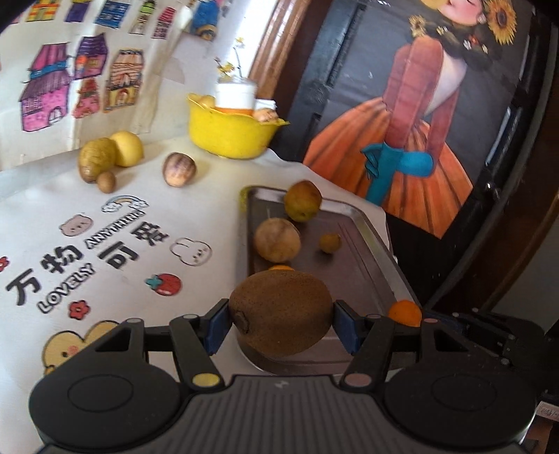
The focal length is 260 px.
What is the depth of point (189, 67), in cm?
41.2
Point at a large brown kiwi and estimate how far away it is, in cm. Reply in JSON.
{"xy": [282, 313], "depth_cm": 12.6}
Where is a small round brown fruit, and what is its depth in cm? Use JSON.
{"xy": [179, 167], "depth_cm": 30.9}
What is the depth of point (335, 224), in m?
0.382
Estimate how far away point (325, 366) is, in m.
0.175
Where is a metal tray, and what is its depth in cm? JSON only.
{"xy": [362, 275], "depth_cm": 30.0}
